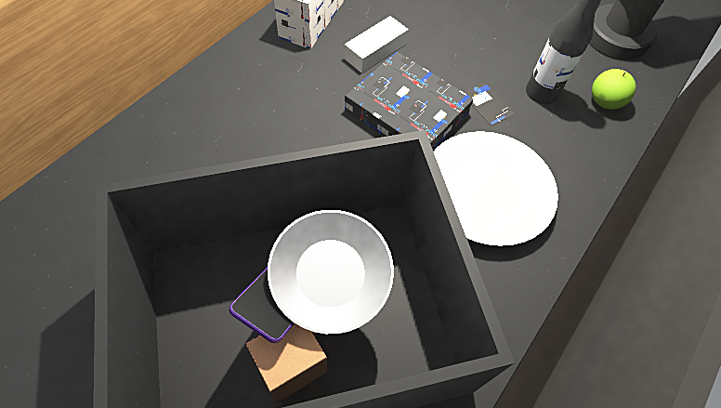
Tell me the distance from the viewpoint to the plate at x=497, y=187.
A. 801 mm B. 399 mm C. 199 mm
A

Tell me the distance from the viewpoint to the box at x=407, y=100.
A. 839 mm B. 1288 mm
A

Tell me the distance from the viewpoint to the card at x=489, y=104.
A. 892 mm B. 1765 mm
A

Tell me the distance from the viewpoint to the point at x=284, y=233.
A. 605 mm B. 176 mm C. 326 mm
A

